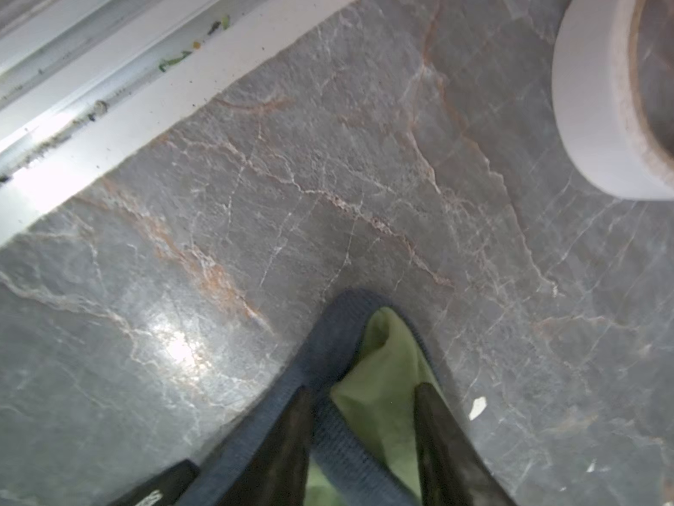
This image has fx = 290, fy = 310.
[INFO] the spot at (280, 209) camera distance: 10.3 cm
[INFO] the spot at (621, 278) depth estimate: 11.6 cm
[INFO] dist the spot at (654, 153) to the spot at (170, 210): 16.2 cm
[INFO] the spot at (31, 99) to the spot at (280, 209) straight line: 8.0 cm
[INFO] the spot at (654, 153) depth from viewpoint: 8.4 cm
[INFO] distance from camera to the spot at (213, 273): 10.5 cm
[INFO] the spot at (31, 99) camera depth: 9.7 cm
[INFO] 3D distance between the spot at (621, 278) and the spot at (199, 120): 18.0 cm
